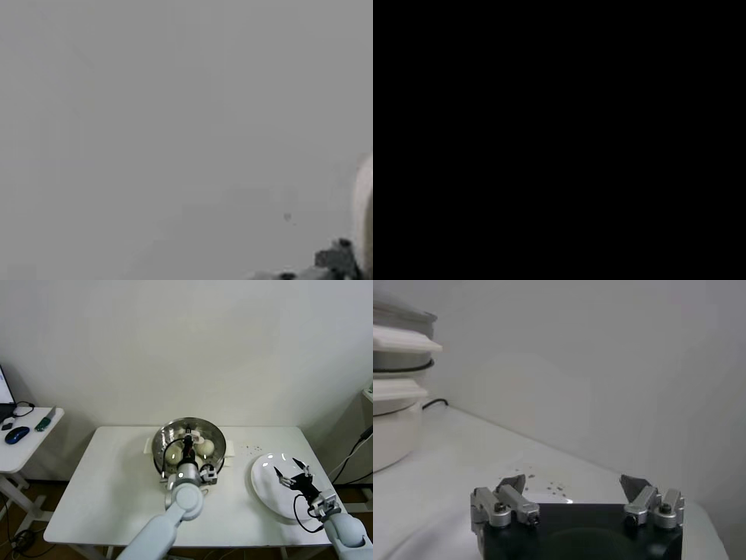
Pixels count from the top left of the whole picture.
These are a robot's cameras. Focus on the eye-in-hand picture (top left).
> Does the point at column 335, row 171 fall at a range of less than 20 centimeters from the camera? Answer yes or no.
no
